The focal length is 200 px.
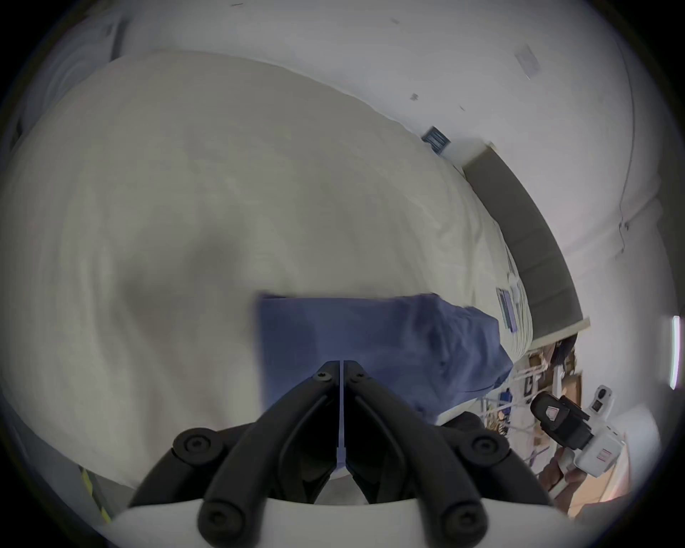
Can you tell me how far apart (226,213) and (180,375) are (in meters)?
0.153

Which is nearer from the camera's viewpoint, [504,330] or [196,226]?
[196,226]

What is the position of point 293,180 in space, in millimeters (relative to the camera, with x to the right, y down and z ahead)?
(-64, -123, 243)

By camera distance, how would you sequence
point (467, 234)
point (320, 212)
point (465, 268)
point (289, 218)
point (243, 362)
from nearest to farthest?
1. point (243, 362)
2. point (289, 218)
3. point (320, 212)
4. point (465, 268)
5. point (467, 234)

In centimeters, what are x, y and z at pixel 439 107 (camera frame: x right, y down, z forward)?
(54.2, -93.5, 79.5)

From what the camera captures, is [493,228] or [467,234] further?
[493,228]

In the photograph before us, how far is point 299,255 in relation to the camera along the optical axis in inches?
8.11

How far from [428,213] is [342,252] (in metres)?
0.301

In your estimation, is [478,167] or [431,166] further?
[478,167]

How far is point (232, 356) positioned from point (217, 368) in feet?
0.053

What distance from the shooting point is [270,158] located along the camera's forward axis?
237 mm

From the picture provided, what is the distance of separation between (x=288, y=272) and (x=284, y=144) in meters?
0.214

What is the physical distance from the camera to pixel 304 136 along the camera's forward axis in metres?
0.300

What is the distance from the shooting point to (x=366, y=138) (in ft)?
1.445

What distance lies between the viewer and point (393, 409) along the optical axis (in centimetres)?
6.3

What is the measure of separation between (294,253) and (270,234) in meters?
0.032

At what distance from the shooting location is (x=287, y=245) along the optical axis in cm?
20.2

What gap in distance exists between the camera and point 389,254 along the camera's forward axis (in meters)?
0.289

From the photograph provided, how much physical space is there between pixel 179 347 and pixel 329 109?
0.591 m

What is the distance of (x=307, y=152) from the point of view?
28.2 centimetres

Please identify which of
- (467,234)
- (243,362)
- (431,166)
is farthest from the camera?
(431,166)

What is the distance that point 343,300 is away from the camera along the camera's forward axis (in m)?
0.209

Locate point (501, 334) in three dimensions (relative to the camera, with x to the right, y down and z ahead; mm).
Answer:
(475, 180, 470)
